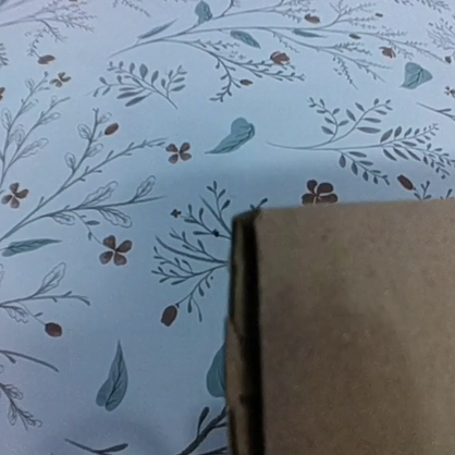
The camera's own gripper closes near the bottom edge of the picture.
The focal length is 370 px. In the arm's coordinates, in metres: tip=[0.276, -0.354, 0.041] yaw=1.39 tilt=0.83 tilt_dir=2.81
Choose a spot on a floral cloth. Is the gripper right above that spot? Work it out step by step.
Floral cloth: at (109, 122)
Going straight down, the gripper lands at: (257, 423)
Gap right in the image ≈ -0.078 m
Gap up in the image ≈ 0.133 m
Image right, in the arm's axes = (cos(yaw), sin(yaw)) = (cos(1.39), sin(1.39)) = (0.180, 0.984)
Image up, in the arm's axes = (-sin(yaw), cos(yaw)) = (-0.984, 0.180)
Move = gap right * image right + gap up * image up = -0.078 * (0.180, 0.984) + 0.133 * (-0.984, 0.180) = (-0.145, -0.053) m
New position = tip + move = (0.276, -0.354) + (-0.145, -0.053) = (0.131, -0.407) m
Length of the move = sqrt((-0.145)^2 + (-0.053)^2) = 0.154 m
Lined up (within 0.02 m)? 0.154 >= 0.02, so no
